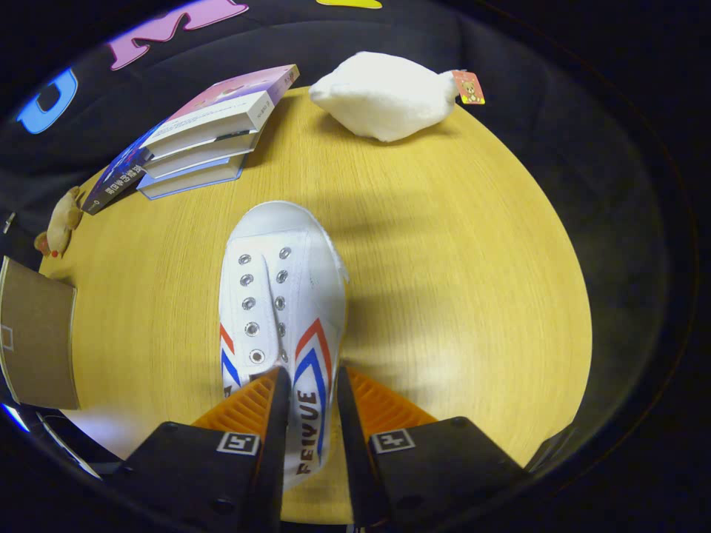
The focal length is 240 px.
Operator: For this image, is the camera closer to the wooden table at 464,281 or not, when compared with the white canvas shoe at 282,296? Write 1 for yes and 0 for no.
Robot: 0
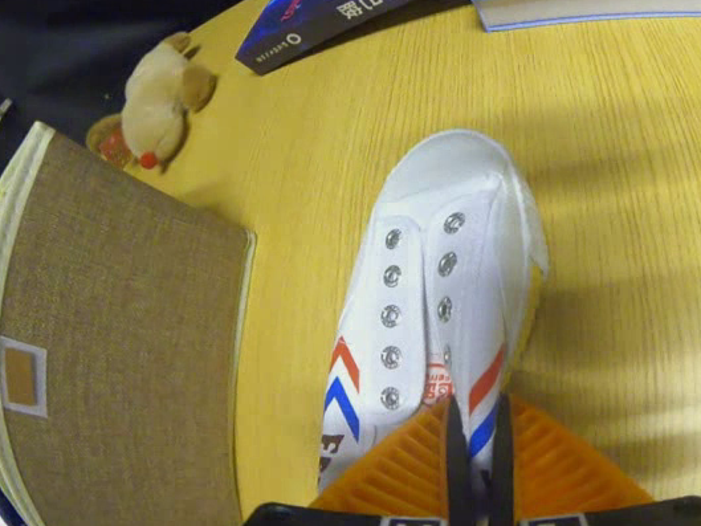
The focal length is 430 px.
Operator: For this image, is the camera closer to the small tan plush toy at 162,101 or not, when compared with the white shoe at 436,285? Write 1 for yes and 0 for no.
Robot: 0
